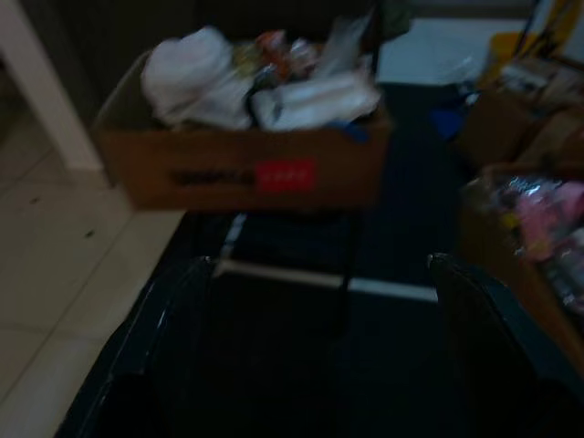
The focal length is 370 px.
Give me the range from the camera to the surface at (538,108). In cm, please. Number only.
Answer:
109.2
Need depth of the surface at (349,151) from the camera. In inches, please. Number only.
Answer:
22.8
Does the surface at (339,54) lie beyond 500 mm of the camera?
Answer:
Yes
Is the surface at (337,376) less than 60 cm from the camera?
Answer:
No
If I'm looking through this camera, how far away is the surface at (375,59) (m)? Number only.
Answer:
0.782
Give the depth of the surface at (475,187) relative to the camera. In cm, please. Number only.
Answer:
76.9
